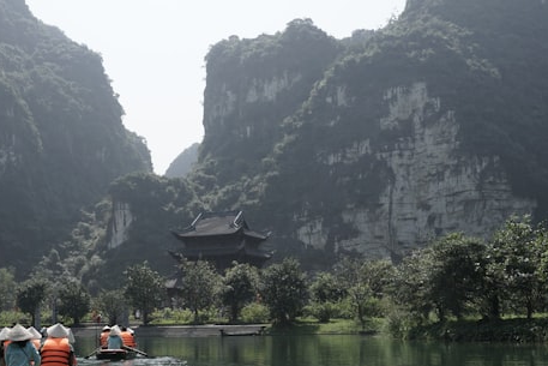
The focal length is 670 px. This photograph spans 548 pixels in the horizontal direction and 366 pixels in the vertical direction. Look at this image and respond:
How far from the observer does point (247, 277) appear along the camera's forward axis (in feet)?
224

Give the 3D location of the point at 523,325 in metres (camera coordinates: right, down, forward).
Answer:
(14.75, 8.57, 40.11)

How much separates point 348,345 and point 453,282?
7991 millimetres

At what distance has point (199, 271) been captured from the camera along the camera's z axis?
72.1 m

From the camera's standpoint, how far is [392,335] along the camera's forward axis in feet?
162

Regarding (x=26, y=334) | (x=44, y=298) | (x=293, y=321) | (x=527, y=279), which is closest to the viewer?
(x=26, y=334)

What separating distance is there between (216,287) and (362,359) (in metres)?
41.6

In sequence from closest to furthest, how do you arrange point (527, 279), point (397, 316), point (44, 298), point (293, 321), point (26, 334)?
point (26, 334)
point (527, 279)
point (397, 316)
point (293, 321)
point (44, 298)

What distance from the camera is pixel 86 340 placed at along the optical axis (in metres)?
57.3

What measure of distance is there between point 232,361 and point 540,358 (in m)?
13.0

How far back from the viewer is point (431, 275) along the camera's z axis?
43709 millimetres

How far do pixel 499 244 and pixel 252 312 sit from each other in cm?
3055

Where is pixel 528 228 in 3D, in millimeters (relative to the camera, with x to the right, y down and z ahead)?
(16641, 3122, 44879)

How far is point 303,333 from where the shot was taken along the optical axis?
59277mm

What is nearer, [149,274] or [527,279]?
[527,279]

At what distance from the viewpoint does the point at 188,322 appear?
71861mm

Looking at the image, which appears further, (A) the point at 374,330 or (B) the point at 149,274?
(B) the point at 149,274

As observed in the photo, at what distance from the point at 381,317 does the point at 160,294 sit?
86.1 ft

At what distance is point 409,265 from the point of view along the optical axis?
50.6 meters

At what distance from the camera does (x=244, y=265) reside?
228 feet

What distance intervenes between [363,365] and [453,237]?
68.7ft

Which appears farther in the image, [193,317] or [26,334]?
[193,317]

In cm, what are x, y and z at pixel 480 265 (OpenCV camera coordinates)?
(1289, 531, 4256)
